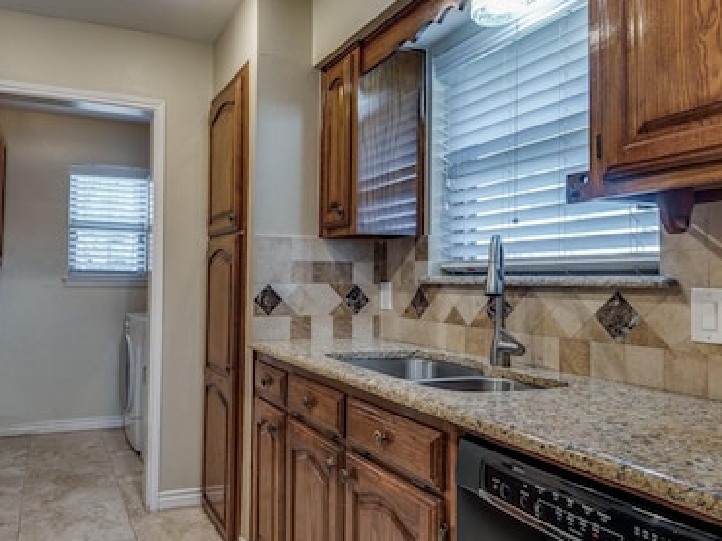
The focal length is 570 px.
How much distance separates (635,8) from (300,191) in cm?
147

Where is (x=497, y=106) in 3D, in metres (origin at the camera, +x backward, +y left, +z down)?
(-2.17, -0.47, -0.60)

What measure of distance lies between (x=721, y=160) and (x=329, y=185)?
153cm

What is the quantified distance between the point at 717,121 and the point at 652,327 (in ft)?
1.94

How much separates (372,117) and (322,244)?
0.57 meters

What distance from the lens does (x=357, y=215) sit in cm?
230

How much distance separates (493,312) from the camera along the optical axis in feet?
6.63

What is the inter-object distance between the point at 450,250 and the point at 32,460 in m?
2.92

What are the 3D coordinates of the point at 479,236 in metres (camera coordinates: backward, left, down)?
(-2.25, -0.43, -0.13)

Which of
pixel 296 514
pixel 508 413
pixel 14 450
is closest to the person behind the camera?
pixel 508 413

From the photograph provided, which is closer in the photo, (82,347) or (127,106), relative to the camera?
(127,106)

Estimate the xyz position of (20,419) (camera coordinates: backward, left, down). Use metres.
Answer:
(-3.82, 2.51, 1.11)

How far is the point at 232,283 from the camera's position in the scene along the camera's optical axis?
8.01 feet

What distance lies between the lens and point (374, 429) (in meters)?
1.50

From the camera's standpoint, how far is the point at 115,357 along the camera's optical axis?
4206 millimetres

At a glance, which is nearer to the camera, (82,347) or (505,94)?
(505,94)

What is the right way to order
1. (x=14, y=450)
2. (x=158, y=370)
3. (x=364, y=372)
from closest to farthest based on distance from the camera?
(x=364, y=372)
(x=158, y=370)
(x=14, y=450)

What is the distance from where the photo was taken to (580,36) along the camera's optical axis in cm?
183

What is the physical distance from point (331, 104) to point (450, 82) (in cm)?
49

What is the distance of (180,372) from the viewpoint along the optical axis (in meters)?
2.79

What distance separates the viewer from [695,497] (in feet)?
2.67

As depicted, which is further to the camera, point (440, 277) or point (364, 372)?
point (440, 277)

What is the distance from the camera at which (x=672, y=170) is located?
3.98 ft
